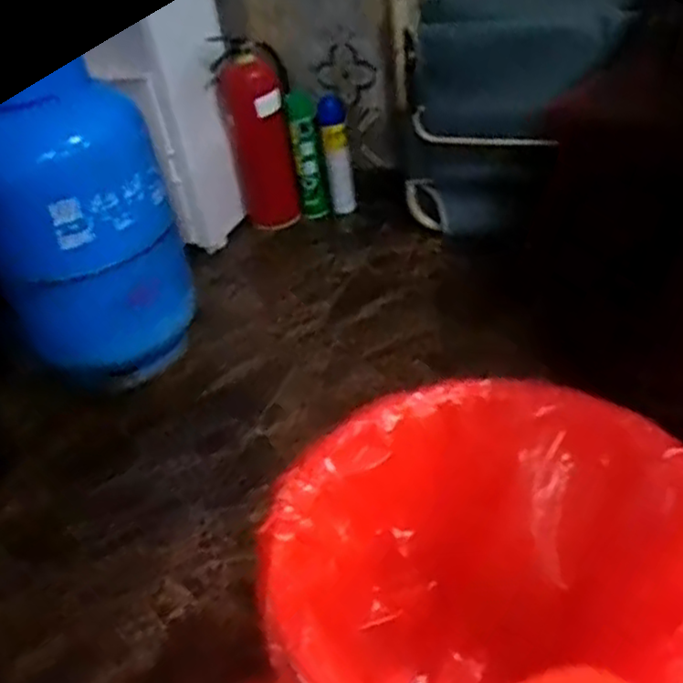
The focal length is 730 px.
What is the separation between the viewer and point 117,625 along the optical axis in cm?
97.9

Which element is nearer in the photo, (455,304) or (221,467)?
(221,467)

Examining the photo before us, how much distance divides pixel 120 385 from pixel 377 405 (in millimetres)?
740

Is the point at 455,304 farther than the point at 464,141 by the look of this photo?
No

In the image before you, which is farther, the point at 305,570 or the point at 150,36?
the point at 150,36

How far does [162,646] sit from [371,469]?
45.0 centimetres

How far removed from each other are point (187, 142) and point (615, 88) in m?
0.945

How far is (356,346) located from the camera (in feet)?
4.418

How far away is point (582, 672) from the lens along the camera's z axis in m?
0.347

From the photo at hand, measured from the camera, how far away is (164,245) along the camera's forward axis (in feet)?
4.148

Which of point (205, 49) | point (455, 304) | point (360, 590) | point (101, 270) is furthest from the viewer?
point (205, 49)

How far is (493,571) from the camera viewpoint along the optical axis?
803 millimetres

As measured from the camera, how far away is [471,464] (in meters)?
0.754

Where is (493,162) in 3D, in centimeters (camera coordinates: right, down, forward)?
(34.0, -40.2, 162.9)

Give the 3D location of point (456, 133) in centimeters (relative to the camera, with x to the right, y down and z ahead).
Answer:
(24.9, -45.2, 158.3)

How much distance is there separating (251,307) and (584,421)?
0.836 metres

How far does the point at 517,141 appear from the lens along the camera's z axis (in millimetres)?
1608

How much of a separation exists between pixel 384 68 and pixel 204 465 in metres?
1.103

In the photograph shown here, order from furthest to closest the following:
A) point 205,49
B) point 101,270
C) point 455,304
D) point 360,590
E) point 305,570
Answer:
point 205,49 → point 455,304 → point 101,270 → point 360,590 → point 305,570

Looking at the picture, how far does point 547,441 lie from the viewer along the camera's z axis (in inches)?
27.65

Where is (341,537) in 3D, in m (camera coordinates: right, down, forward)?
(0.000, 0.184, 0.683)

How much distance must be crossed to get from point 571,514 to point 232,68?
49.98 inches

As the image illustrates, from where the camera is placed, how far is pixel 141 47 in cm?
145.9
